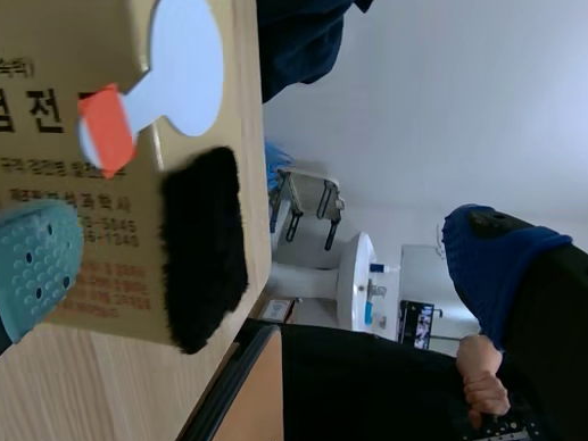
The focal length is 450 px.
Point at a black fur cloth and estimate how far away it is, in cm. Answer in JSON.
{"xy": [206, 271], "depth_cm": 22.7}
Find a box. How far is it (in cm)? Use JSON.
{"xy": [34, 50], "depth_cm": 18.6}
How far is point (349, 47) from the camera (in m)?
1.460
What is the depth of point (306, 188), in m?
2.386
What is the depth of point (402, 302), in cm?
265.2
